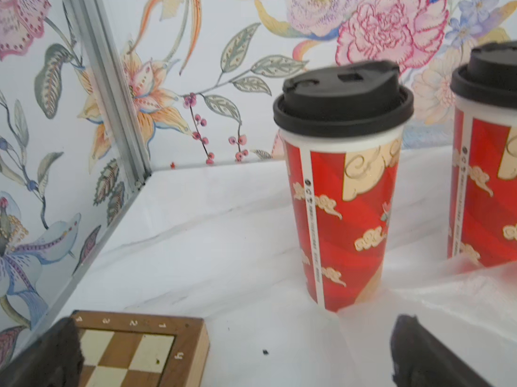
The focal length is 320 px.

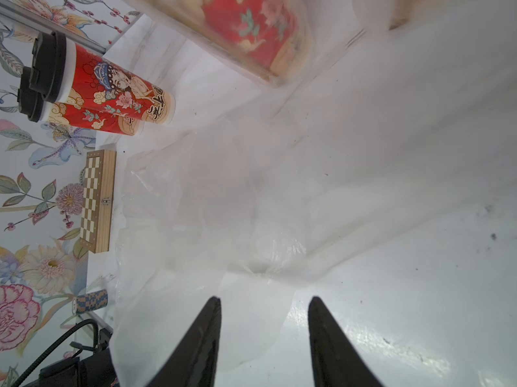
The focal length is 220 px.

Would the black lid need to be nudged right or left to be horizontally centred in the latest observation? right
